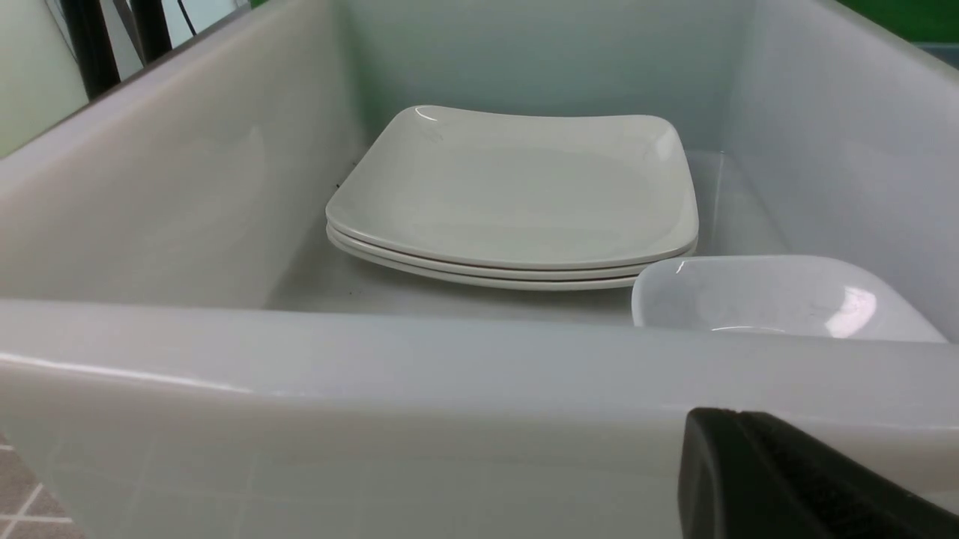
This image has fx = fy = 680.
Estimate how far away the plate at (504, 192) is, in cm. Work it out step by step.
Real size ≈ 24.2 cm
Edge pixels: (344, 181), (695, 197)
Apparent size = √((695 - 344)² + (197 - 181)²) = 351 px
Distance from the camera = focal length × real size / apparent size = 680 × 24.2 / 351 = 46.9 cm
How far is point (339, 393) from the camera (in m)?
0.142
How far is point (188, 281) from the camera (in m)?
0.326
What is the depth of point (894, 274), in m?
0.336
